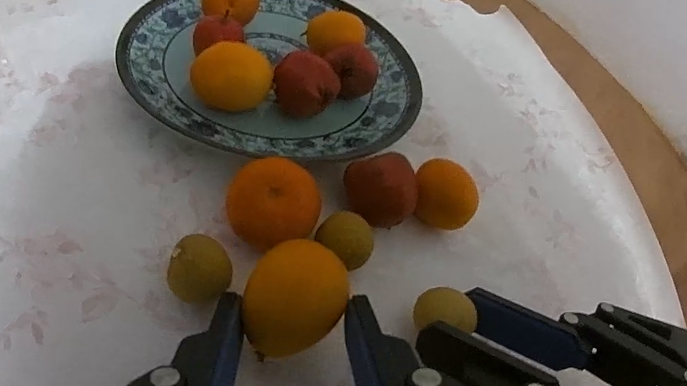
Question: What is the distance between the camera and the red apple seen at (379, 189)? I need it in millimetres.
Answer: about 152 mm

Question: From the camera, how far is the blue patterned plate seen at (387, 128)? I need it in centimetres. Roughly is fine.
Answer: about 19 cm

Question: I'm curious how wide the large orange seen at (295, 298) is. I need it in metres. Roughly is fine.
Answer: about 0.03 m

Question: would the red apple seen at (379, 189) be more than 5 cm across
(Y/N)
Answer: N

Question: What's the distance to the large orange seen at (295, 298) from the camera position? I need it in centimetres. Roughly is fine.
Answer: about 11 cm

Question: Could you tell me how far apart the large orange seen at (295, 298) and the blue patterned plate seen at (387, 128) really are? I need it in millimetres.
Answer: about 116 mm

